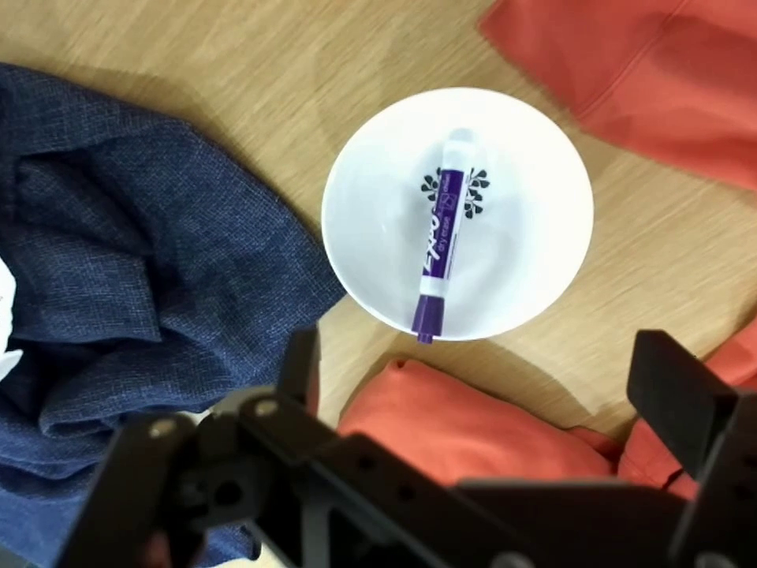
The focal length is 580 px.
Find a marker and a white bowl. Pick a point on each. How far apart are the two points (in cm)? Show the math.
Marker: at (459, 147), depth ≈ 34.3 cm
White bowl: at (526, 229), depth ≈ 36.0 cm
Difference in the image plane ≈ 6.5 cm
Depth difference = 36.0 - 34.3 = 1.7 cm
Total distance = √(difference in the image plane² + depth difference²) = √(6.5² + 1.7²) = 6.7 cm
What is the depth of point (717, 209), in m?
0.361
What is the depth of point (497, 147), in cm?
34.3
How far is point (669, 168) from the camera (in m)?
0.354
